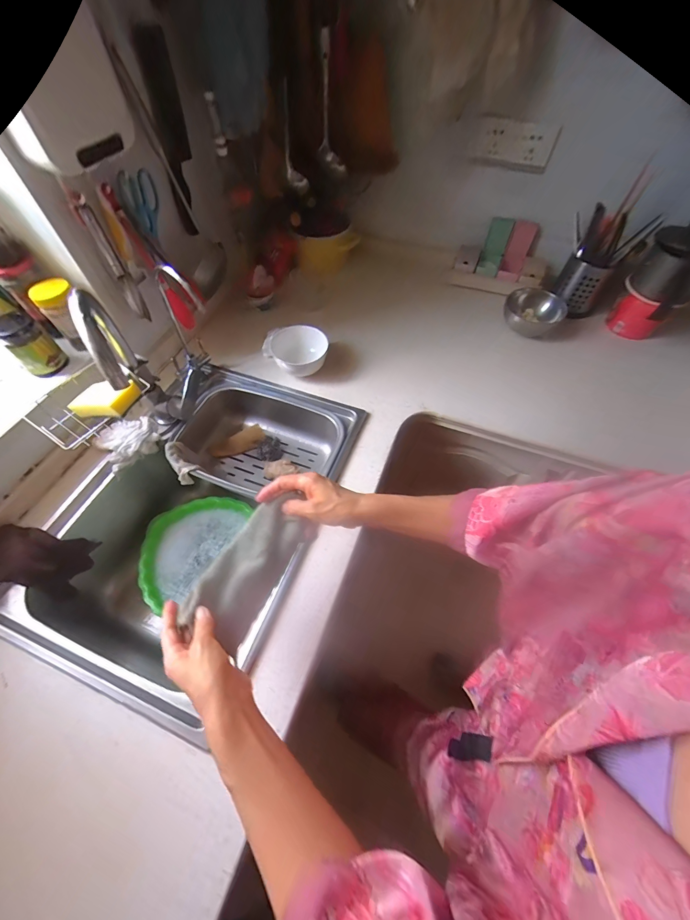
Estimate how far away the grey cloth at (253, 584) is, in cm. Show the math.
Opposite edges: (277, 498), (187, 641)
Real size: about 21.8 cm
Apparent size = sqrt((277 - 187)^2 + (641 - 498)^2) = 169 px
Focal length: about 340 px
Distance from the camera = focal length * real size / apparent size = 340 * 21.8 / 169 = 43.9 cm
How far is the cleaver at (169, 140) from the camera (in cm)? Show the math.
Opposite edges: (139, 21), (197, 233)
Real size: about 43.1 cm
Apparent size = sqrt((197 - 139)^2 + (233 - 21)^2) = 220 px
Distance from the camera = focal length * real size / apparent size = 340 * 43.1 / 220 = 66.6 cm
